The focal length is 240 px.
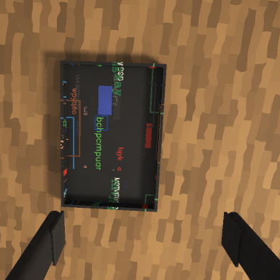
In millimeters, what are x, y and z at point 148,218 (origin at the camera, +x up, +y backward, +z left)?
(-105, -326, -11)

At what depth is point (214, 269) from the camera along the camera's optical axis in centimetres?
34.0

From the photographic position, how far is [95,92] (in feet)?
0.963

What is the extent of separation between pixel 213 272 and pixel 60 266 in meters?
0.214

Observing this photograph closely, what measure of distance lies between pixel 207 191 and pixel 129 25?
229 millimetres

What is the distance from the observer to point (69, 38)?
0.936 ft

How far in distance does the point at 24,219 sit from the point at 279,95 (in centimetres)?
36.6

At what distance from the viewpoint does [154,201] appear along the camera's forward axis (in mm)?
305

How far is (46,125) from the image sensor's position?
0.993ft

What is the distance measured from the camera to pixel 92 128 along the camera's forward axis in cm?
30.1

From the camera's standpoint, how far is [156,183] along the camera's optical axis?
301mm

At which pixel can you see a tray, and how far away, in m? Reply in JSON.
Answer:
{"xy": [111, 134], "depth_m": 0.303}

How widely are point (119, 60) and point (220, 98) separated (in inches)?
5.11

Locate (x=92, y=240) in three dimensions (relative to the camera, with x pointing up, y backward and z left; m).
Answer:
(-0.138, -0.330, 0.066)

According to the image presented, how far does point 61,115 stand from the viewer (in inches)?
11.21
